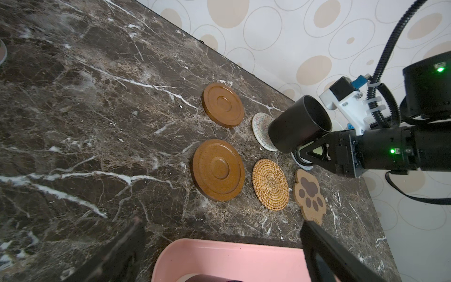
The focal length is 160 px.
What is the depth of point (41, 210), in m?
0.169
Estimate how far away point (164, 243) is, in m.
0.212
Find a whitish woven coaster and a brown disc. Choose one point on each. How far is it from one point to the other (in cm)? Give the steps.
Whitish woven coaster: pixel (270, 182), depth: about 35.1 cm
Brown disc: pixel (221, 102), depth: about 36.8 cm
Offset across the image: about 20.2 cm
Depth offset = 36.8 - 35.1 = 1.7 cm
Distance = sqrt(offset across the image^2 + depth offset^2) = sqrt(20.2^2 + 1.7^2) = 20.3 cm
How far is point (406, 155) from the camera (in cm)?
20.3
